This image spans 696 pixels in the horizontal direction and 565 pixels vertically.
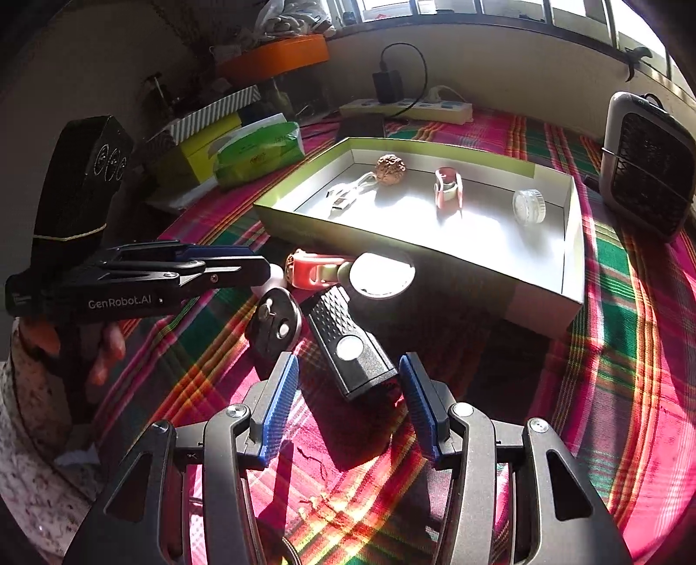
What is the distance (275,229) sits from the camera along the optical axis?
216 mm

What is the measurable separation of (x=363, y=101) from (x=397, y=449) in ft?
1.91

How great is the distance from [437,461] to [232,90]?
0.73m

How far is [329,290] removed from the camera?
145 millimetres

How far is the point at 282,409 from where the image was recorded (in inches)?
3.52

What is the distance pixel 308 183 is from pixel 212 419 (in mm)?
234

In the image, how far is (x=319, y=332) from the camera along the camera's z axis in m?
0.13

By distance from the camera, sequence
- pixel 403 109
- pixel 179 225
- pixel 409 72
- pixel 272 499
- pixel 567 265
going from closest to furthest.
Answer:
pixel 272 499 → pixel 567 265 → pixel 179 225 → pixel 403 109 → pixel 409 72

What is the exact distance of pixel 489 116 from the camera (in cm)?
36.1

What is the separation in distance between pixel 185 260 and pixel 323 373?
4.88 inches

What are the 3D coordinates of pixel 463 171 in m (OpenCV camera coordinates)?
(0.112, -0.116, 0.220)

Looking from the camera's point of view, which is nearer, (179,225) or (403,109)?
(179,225)

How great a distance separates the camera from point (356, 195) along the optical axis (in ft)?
0.80

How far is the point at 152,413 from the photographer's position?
0.476 feet

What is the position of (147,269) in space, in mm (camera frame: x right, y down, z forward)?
(-104, -11, 112)

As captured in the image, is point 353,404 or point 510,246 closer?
point 353,404

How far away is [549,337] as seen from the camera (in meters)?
0.12

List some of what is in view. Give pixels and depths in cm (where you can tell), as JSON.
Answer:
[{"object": "disc", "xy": [274, 326], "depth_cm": 14.7}, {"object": "round white button", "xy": [350, 348], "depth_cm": 12.3}, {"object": "small heater", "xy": [644, 165]}]
